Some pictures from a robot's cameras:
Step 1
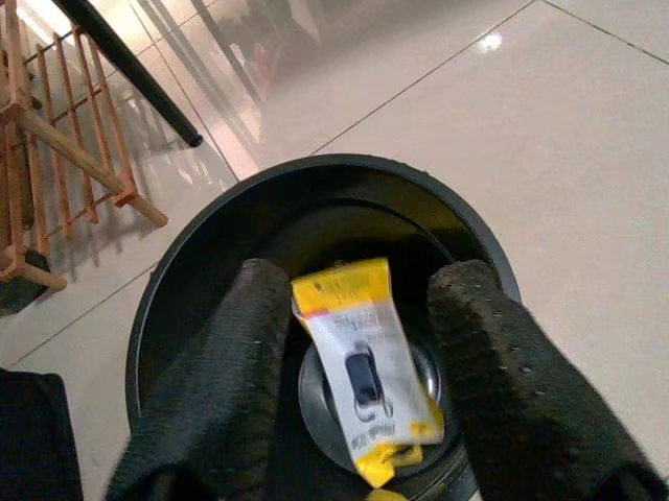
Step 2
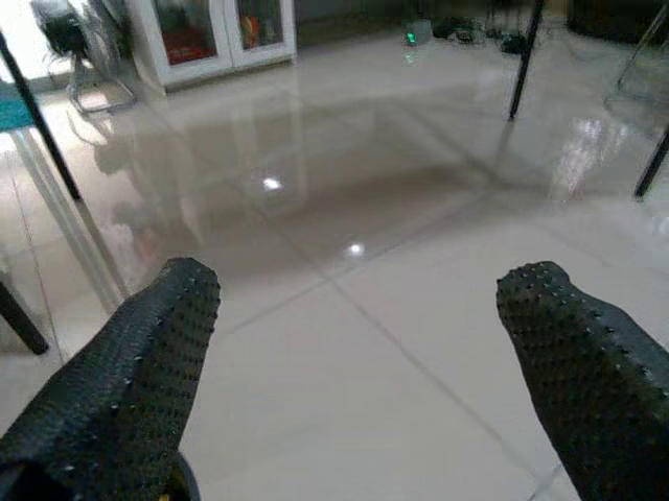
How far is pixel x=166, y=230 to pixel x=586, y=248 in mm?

1017 millimetres

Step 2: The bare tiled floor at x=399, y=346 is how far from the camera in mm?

808 millimetres

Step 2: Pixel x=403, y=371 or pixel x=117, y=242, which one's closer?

pixel x=403, y=371

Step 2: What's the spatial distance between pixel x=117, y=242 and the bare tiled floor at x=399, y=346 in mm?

724 millimetres

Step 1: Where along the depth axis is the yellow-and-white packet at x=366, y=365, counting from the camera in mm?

416 millimetres

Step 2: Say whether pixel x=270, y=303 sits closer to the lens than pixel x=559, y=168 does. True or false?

true

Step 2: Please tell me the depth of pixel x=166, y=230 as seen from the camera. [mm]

1072 millimetres

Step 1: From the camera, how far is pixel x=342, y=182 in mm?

307 millimetres

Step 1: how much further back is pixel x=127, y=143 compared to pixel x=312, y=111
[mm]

104 millimetres

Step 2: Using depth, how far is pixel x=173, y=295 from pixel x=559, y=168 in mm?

1380 millimetres

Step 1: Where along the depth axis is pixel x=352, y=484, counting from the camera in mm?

411 millimetres

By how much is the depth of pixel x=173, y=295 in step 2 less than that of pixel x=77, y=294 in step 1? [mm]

597 millimetres

